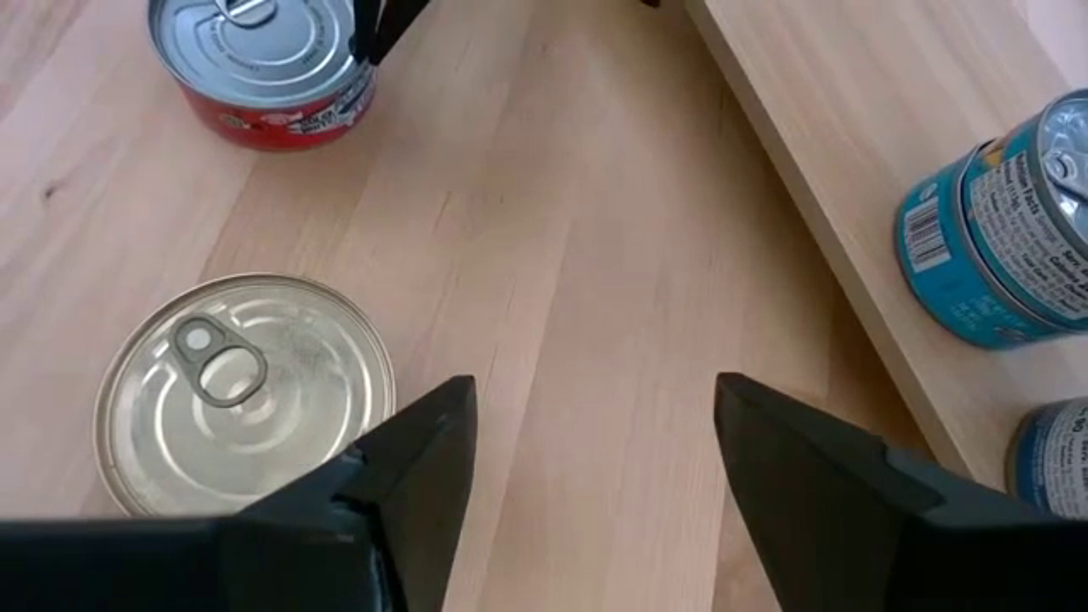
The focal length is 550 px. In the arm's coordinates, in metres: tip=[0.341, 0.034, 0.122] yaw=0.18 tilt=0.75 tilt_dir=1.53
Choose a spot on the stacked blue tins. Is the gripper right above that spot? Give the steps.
Stacked blue tins: at (1007, 230)
Going straight down, the gripper lands at: (503, 460)
Gap right in the image: about 0.164 m
Gap up in the image: about 0.074 m
Image right, in the arm's axes = (cos(yaw), sin(yaw)) = (cos(0.18), sin(0.18)) = (0.984, 0.179)
Image up, in the arm's axes = (-sin(yaw), cos(yaw)) = (-0.179, 0.984)
Move = gap right * image right + gap up * image up = 0.164 * (0.984, 0.179) + 0.074 * (-0.179, 0.984) = (0.148, 0.102) m
Goal = tip + move = (0.341, 0.034) + (0.148, 0.102) = (0.489, 0.136) m
Length of the move = sqrt(0.148^2 + 0.102^2) = 0.180 m
Lined up (within 0.02 m)? 0.180 >= 0.02, so no
